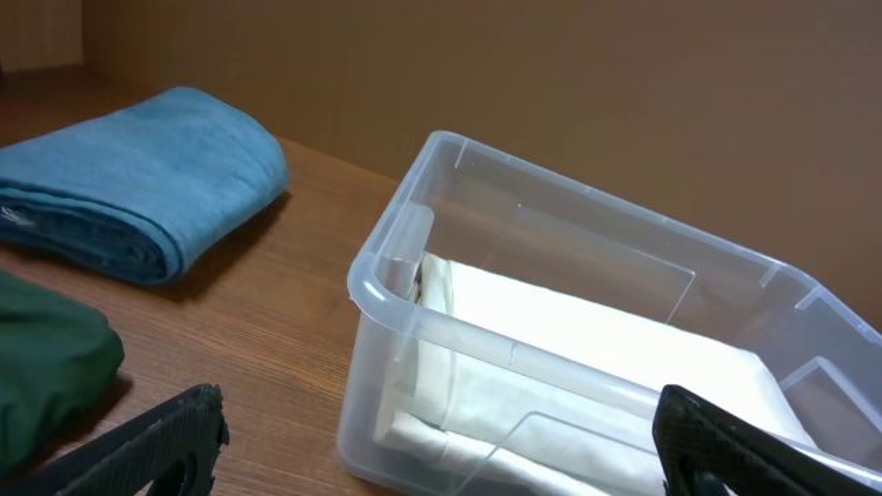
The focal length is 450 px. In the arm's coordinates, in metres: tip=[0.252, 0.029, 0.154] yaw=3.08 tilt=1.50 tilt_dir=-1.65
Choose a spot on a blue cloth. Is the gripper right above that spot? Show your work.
Blue cloth: at (130, 188)
Spot straight below the gripper: below the image
Gap right in the image ≈ -0.200 m
Gap up in the image ≈ 0.232 m
Image right, in the arm's axes = (cos(yaw), sin(yaw)) = (cos(3.08), sin(3.08)) = (-0.998, 0.062)
Image up, in the arm's axes = (-sin(yaw), cos(yaw)) = (-0.062, -0.998)
Move = gap right · image right + gap up · image up = -0.200 · (-0.998, 0.062) + 0.232 · (-0.062, -0.998) = (0.185, -0.244) m
Goal = tip + move = (0.252, 0.029) + (0.185, -0.244) = (0.437, -0.215) m
Length of the move = √(0.185² + (-0.244)²) = 0.306 m
Lined up (within 0.02 m)? 0.306 ≥ 0.02, so no
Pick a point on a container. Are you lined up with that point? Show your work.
Container: at (483, 208)
Spot straight below the gripper: below the image
Gap right in the image ≈ 0.069 m
Gap up in the image ≈ 0.324 m
Image right, in the arm's axes = (cos(yaw), sin(yaw)) = (cos(3.08), sin(3.08)) = (-0.998, 0.062)
Image up, in the arm's axes = (-sin(yaw), cos(yaw)) = (-0.062, -0.998)
Move = gap right · image right + gap up · image up = 0.069 · (-0.998, 0.062) + 0.324 · (-0.062, -0.998) = (-0.089, -0.319) m
Goal = tip + move = (0.252, 0.029) + (-0.089, -0.319) = (0.163, -0.290) m
Length of the move = √((-0.089)² + (-0.319)²) = 0.331 m
Lined up (within 0.02 m)? 0.331 ≥ 0.02, so no
